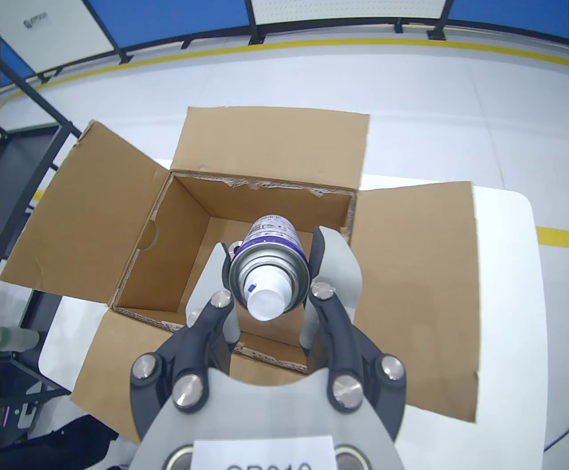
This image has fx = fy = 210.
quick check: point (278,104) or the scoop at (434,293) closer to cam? Not in view.
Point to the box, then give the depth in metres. (271,142), 0.32 metres
